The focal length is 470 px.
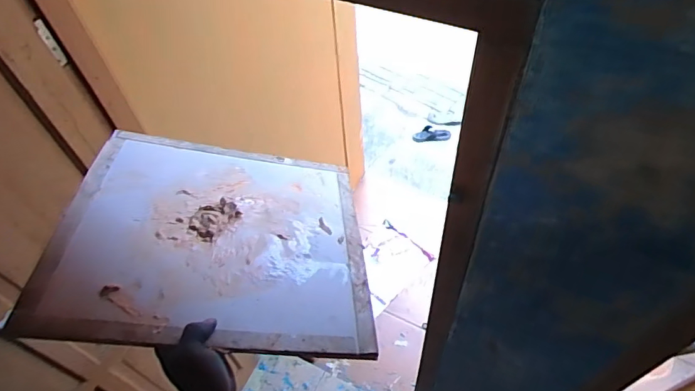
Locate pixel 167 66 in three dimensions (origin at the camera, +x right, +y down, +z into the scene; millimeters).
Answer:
(-489, -351, 1271)

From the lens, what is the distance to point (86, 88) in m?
1.003

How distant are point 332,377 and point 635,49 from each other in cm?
201.0

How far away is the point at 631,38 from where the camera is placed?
36.7cm

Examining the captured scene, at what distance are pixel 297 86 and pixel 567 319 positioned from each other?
4.919 ft

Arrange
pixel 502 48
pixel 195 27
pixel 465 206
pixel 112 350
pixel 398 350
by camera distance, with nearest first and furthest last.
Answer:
pixel 502 48, pixel 465 206, pixel 112 350, pixel 195 27, pixel 398 350

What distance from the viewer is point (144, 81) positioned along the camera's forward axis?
1.181 m

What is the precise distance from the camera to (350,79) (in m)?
2.273

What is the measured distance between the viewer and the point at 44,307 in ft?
1.461

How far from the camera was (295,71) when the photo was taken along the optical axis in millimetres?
1887

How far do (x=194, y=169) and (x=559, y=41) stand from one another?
490mm

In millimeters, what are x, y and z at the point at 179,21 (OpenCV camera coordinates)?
(-460, -476, 1277)

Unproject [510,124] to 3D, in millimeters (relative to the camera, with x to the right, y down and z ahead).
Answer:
(167, -73, 477)

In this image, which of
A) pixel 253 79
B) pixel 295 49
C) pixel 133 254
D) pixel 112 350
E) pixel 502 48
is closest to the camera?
pixel 502 48

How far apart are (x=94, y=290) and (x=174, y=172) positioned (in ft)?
0.717

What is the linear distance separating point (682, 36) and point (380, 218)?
244.7 cm

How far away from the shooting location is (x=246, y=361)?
6.855 feet

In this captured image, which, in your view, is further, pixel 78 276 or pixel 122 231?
pixel 122 231

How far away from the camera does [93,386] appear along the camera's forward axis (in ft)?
3.926

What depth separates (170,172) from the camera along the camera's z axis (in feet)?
2.132

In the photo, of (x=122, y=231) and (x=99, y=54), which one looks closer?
(x=122, y=231)

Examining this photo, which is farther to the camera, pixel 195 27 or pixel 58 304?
pixel 195 27

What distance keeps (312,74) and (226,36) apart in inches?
21.32
